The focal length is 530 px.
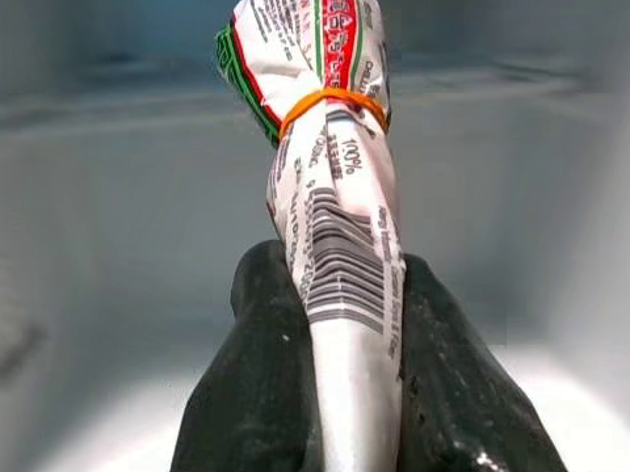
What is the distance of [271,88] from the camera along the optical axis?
0.115 metres

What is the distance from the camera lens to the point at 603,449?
0.939 ft

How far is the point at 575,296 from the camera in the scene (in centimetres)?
32.3

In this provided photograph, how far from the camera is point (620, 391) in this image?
0.289 meters

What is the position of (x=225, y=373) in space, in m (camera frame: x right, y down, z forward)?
(-0.010, 0.016, 0.061)

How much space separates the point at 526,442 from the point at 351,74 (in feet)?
0.258

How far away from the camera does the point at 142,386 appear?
355mm

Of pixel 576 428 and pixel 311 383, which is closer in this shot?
pixel 311 383

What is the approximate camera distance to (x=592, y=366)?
1.019 feet

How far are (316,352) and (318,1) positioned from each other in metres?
0.090

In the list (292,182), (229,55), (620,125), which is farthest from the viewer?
(620,125)

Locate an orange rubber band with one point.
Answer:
(364,100)

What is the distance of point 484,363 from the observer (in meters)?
0.064

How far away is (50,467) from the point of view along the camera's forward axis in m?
0.294

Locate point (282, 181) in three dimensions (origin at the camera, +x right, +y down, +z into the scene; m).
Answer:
(-0.006, -0.010, 0.097)

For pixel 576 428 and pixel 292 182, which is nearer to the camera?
pixel 292 182

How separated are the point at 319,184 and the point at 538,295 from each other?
1.064 feet
